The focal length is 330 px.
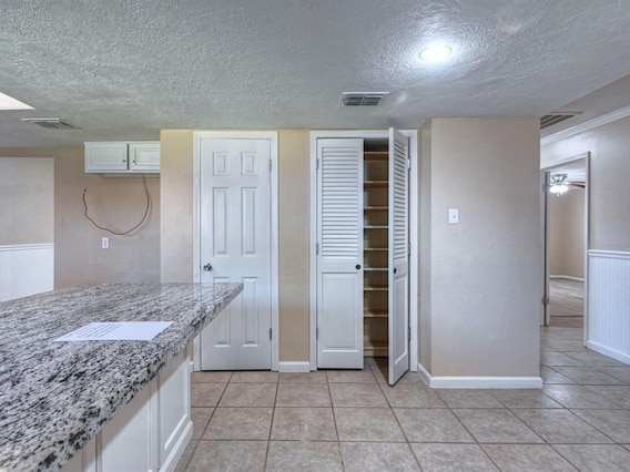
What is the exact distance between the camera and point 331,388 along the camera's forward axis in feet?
8.48

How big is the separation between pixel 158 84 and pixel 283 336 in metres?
2.16

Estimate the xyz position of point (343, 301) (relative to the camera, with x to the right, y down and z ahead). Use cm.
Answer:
(25, 59, 294)

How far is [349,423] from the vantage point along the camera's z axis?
211 cm

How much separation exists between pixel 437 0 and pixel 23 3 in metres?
1.65

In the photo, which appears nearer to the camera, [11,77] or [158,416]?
[158,416]

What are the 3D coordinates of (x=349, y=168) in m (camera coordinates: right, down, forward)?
(0.31, -0.60, 2.91)

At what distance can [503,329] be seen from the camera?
2654 mm

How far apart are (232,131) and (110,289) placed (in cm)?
166

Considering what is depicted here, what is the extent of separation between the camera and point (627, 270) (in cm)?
312

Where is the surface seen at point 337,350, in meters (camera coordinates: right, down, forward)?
(0.20, 1.03, 2.93)

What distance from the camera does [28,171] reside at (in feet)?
13.2

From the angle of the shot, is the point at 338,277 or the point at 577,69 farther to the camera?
the point at 338,277

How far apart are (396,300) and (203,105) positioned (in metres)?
2.14

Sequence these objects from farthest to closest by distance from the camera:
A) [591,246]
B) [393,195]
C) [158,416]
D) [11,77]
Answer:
[591,246]
[393,195]
[11,77]
[158,416]

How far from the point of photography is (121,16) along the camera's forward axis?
4.42 feet

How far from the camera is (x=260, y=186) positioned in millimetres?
2872

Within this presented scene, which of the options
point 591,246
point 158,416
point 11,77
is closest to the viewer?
point 158,416

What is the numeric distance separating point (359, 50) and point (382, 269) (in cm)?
197

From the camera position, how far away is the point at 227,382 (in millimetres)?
2646

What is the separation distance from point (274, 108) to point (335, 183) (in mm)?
861

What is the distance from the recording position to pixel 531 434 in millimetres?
2033

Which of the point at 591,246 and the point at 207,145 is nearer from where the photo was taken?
the point at 207,145
